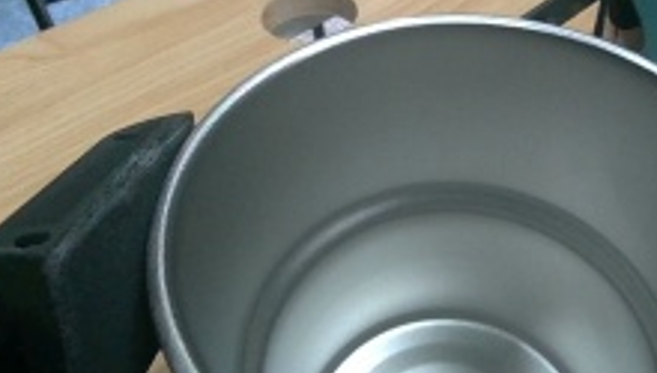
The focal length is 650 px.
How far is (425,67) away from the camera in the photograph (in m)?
0.093

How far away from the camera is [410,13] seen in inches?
12.85

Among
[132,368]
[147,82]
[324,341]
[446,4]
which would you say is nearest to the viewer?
[132,368]

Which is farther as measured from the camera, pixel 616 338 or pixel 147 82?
pixel 147 82

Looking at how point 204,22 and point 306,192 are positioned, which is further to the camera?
point 204,22

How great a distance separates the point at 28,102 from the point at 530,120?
0.267 metres

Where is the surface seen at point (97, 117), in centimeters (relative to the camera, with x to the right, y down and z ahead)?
(-10.0, -3.1, 29.2)

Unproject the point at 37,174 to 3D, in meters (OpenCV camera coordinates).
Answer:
(-0.115, -0.005, 0.272)

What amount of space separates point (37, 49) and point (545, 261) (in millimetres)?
297

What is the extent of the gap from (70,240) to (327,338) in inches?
2.16

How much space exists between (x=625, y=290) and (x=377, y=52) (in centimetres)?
5.2

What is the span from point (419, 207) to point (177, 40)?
0.248 meters

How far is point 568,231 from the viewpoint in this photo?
101 millimetres

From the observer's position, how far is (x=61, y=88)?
308 mm

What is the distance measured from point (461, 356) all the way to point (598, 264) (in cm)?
3.2

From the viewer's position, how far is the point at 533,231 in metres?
0.105

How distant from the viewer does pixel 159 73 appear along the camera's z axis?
310 millimetres

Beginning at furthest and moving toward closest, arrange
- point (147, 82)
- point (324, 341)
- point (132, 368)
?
point (147, 82) → point (324, 341) → point (132, 368)

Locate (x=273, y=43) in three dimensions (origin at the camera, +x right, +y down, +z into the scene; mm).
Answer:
(-27, -71, 319)

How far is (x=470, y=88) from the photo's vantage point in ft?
0.309

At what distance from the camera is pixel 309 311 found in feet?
0.350

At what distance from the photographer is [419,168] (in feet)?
0.338
